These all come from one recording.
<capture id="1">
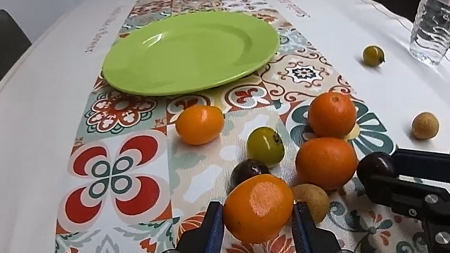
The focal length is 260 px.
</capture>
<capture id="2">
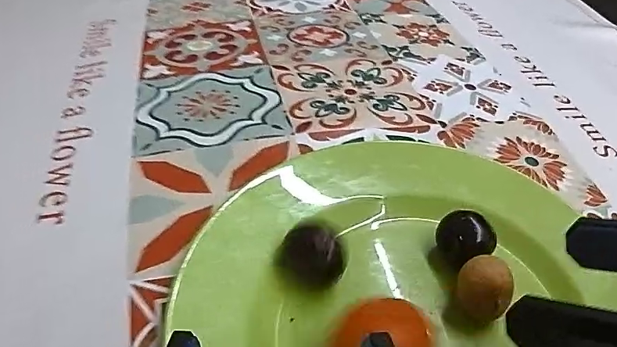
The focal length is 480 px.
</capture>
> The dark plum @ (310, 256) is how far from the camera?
0.201 m
